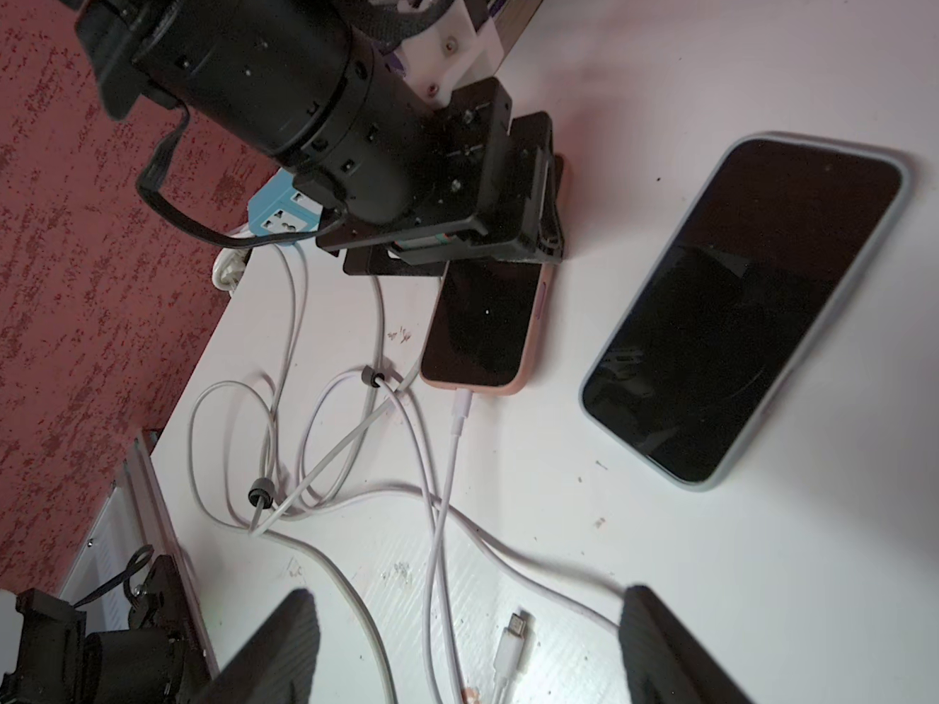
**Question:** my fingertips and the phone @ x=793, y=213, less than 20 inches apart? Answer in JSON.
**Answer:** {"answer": true}

